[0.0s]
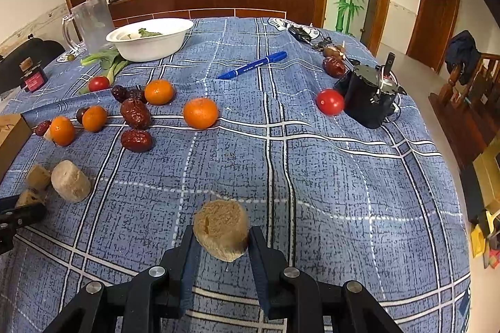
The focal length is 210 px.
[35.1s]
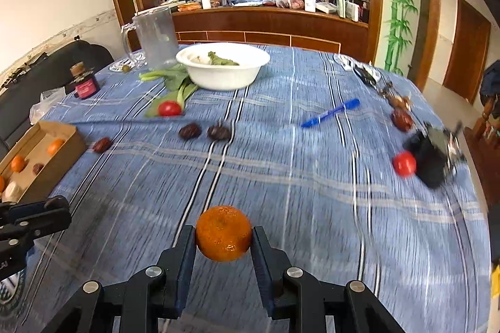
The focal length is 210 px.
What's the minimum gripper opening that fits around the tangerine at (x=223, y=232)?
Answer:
3.1 cm
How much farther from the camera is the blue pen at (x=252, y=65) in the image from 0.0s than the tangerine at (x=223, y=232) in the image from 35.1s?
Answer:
15.3 cm
